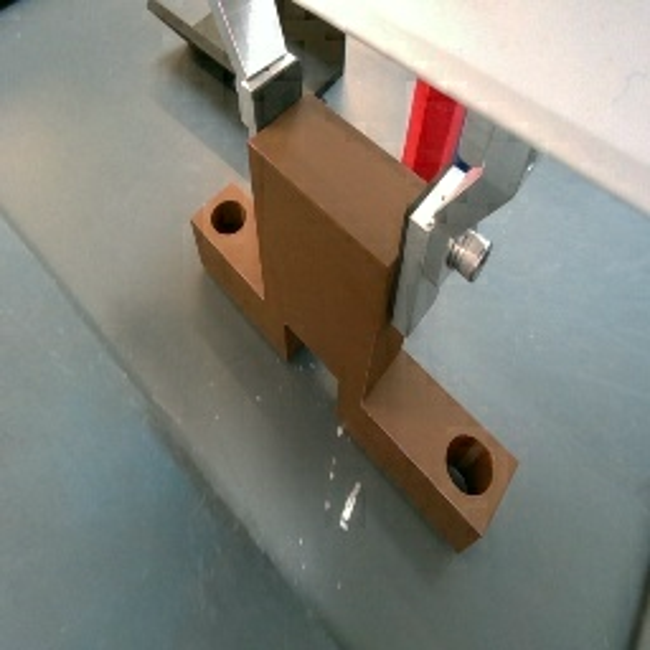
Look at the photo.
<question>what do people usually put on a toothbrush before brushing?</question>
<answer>toothpaste</answer>
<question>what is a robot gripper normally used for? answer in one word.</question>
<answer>grasping</answer>
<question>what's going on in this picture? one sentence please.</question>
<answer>a gripper's metal fingers are on either side of the raised middle of a brown part that's on a grey-blue surface.</answer>
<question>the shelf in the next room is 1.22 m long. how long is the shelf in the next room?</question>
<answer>1.22 m</answer>
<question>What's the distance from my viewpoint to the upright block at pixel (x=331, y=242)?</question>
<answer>127 millimeters.</answer>
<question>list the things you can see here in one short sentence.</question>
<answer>there's a brown block with two holes, metal gripper fingers, a red part, a pale panel and a grey-blue surface.</answer>
